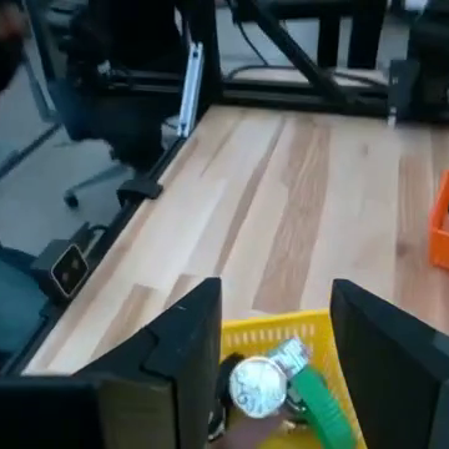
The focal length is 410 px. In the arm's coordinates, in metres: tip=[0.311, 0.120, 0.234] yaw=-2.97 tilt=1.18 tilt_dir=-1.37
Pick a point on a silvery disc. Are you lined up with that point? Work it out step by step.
Silvery disc: at (260, 384)
Spot straight below the gripper: below the image
Error right in the image ≈ -0.008 m
Error up in the image ≈ 0.057 m
Image right, in the arm's axes = (cos(yaw), sin(yaw)) = (cos(-2.97), sin(-2.97)) = (-0.985, -0.171)
Image up, in the arm's axes = (-sin(yaw), cos(yaw)) = (0.171, -0.985)
Move = error right × image right + error up × image up = -0.008 × (-0.985, -0.171) + 0.057 × (0.171, -0.985) = (0.018, -0.055) m
Target = tip + move = (0.311, 0.120) + (0.018, -0.055) = (0.329, 0.065) m
Distance to move = √(0.018² + (-0.055)²) = 0.058 m
Lined up (within 0.02 m)? 0.058 ≥ 0.02, so no
